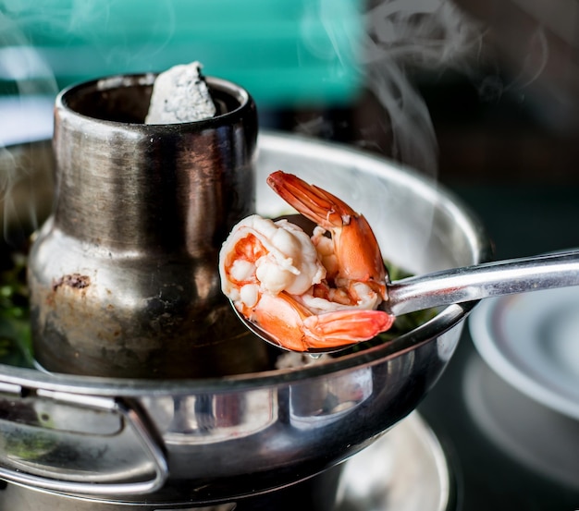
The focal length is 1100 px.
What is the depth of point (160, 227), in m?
0.456
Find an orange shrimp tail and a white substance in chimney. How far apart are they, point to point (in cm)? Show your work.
Orange shrimp tail: at (314, 326), depth ~ 41.9 cm
White substance in chimney: at (180, 96), depth ~ 47.2 cm
Gap in the image plane ~ 11.0 cm
Depth gap = 47.2 - 41.9 = 5.3 cm
Total distance = sqrt(gap in the image plane**2 + depth gap**2) = sqrt(11.0**2 + 5.3**2) = 12.2 cm
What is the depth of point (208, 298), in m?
0.464
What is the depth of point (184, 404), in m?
0.373
